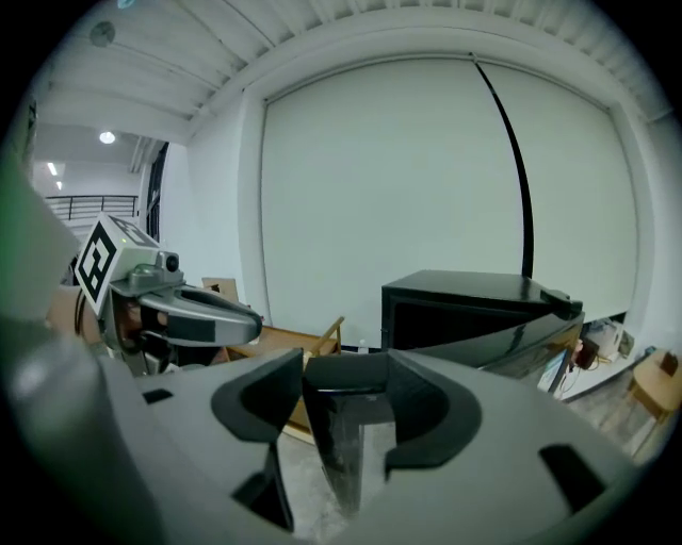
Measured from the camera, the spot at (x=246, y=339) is 12.4 centimetres away.
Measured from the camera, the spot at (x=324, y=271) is 102.1 centimetres away.
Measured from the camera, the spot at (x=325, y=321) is 107.4 centimetres away.
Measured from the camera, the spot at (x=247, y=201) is 101.5 centimetres away.
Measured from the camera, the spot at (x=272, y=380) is 6.2 centimetres away.
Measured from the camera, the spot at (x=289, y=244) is 107.8 centimetres away.
